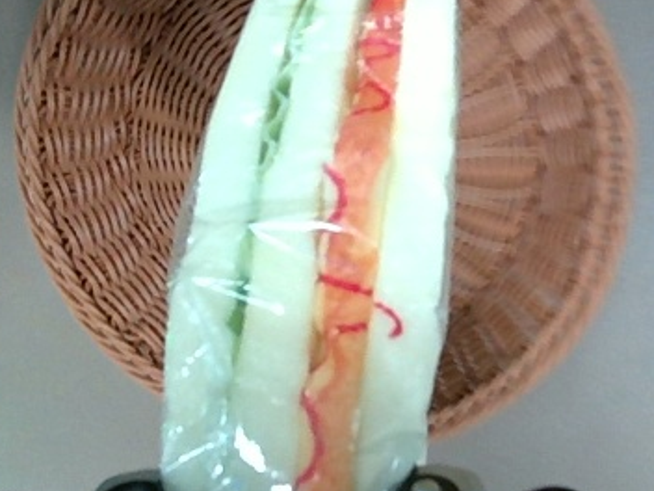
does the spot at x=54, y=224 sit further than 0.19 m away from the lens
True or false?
True.
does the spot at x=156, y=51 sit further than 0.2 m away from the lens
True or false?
True.
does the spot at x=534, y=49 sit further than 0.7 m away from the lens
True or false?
False.
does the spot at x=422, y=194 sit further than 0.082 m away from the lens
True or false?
True.
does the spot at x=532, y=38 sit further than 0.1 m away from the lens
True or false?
True.
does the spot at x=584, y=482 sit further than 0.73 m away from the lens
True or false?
False.
